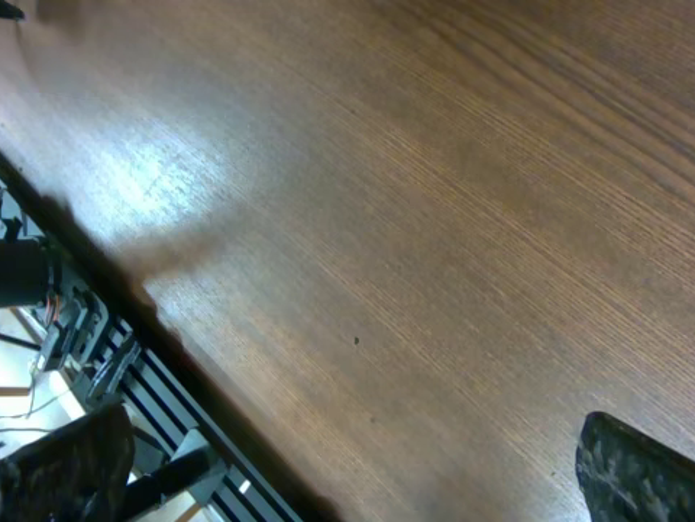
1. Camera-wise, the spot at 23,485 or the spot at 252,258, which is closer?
The spot at 23,485
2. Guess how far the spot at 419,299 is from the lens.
32.0 cm
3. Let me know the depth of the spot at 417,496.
32.4 cm
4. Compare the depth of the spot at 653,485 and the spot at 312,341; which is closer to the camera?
The spot at 653,485
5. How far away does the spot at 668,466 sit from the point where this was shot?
6.9 cm
